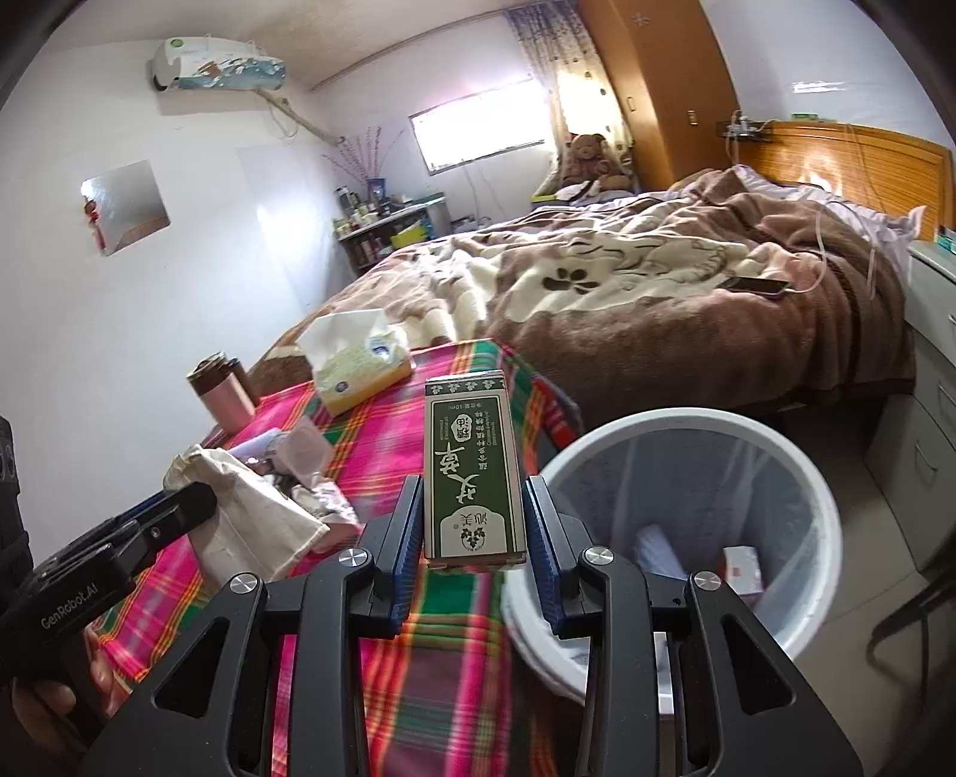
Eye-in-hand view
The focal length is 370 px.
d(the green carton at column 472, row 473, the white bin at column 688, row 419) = 9.5in
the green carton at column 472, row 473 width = 1.1in
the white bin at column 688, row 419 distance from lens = 10.6in
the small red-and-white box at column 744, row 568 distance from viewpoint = 8.7in
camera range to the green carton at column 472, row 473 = 4.3in
